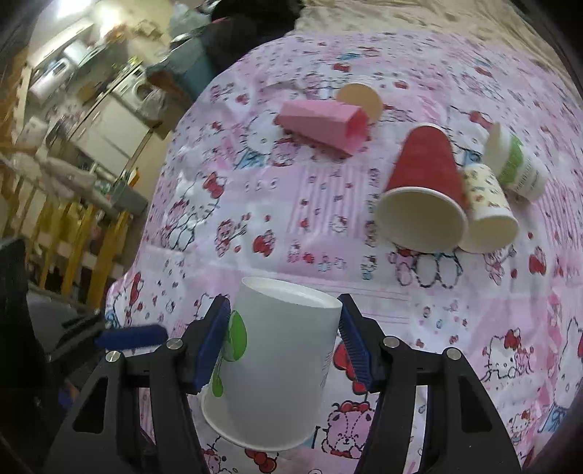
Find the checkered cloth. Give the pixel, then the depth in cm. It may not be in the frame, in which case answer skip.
skip

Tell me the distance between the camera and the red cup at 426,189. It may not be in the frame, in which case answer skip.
Approx. 13.2 centimetres.

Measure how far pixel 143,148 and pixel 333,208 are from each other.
Approx. 258.9 centimetres.

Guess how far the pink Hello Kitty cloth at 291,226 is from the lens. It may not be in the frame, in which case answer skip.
Approx. 25.7 centimetres.

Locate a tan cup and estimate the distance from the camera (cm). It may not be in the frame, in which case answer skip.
360,98, 23.9 centimetres

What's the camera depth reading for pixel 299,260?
Approx. 23.6 centimetres.

